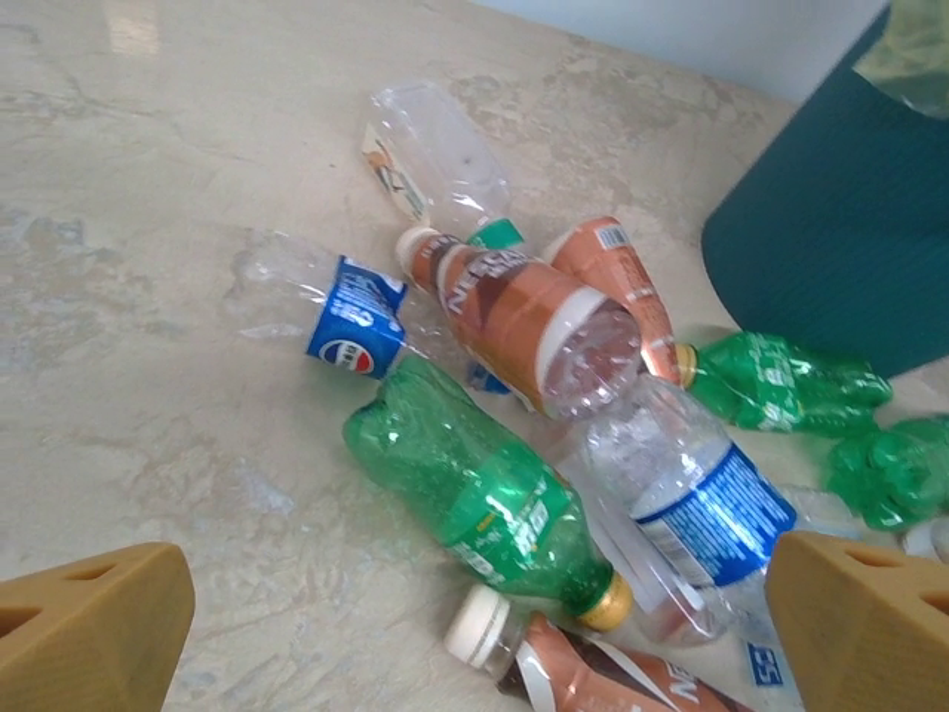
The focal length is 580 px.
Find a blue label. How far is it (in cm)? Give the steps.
Position in the image: (719, 533)
Endpoints: (674, 566), (769, 483)
Span in the image = sqrt((769 - 674)^2 + (566 - 483)^2) = 126 px
Real span: about 5.4 cm
Distance from the camera = focal length * real span / span in the image = 580 * 5.4 / 126 = 24.9 cm
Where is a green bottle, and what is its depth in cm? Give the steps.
Position in the image: (466, 475)
Endpoints: (378, 395), (620, 622)
Span in the image = sqrt((620 - 378)^2 + (622 - 395)^2) = 332 px
Real span: about 15.6 cm
Distance from the camera = focal length * real span / span in the image = 580 * 15.6 / 332 = 27.3 cm
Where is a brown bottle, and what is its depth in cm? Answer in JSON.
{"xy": [558, 671], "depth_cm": 23.6}
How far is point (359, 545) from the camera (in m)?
0.27
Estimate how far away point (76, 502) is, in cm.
24.3
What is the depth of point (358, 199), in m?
0.38
